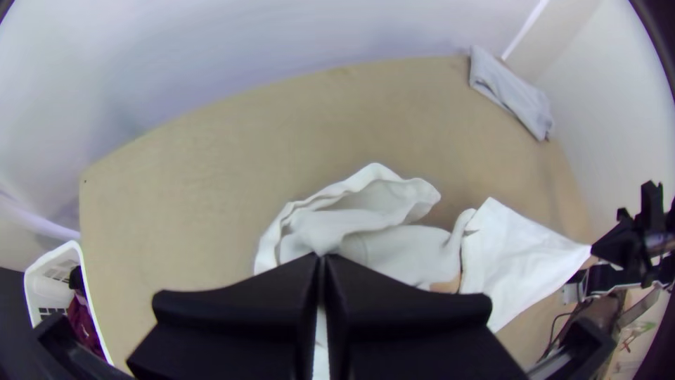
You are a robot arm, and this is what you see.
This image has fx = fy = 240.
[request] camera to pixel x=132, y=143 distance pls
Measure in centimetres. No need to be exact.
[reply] 36
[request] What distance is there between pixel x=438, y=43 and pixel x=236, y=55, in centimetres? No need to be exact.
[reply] 56
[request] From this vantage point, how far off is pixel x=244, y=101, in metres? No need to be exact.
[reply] 0.39
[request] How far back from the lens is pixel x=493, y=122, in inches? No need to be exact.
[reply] 17
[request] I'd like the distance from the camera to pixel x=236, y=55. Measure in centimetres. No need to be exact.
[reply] 40
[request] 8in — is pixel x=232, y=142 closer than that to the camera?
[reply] No.
